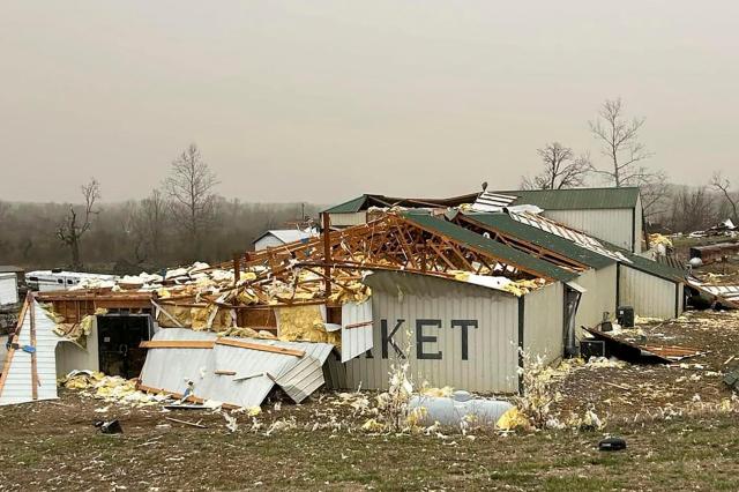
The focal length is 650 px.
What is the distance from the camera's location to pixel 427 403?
1195 centimetres

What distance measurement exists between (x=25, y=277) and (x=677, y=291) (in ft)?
149

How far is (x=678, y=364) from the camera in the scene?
17312 millimetres

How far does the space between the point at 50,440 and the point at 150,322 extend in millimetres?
7179

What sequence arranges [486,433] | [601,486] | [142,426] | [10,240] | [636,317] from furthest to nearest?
[10,240], [636,317], [142,426], [486,433], [601,486]

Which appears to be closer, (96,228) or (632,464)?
(632,464)

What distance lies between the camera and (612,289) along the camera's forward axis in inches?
1021

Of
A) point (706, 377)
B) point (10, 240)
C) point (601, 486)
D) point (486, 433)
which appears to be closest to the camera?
point (601, 486)

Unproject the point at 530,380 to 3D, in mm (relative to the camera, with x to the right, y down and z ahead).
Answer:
(2869, 2396, 11547)

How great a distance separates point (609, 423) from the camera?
34.9 ft

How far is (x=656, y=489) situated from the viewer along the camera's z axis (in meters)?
6.99

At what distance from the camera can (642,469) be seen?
7758 millimetres

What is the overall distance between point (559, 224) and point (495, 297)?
725 inches

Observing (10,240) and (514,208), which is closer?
(514,208)

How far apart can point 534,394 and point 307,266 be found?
7.21 m

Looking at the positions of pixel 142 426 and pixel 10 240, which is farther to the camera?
pixel 10 240

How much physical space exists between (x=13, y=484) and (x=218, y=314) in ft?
27.3

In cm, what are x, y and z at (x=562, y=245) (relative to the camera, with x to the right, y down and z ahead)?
(754, -2, 2527)

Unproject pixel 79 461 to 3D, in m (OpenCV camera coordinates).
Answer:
(-4.43, 3.29, 9.90)

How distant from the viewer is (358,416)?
522 inches

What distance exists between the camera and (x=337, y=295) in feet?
52.8

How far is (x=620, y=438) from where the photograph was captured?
9.37 meters

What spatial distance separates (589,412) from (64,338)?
14.7 m
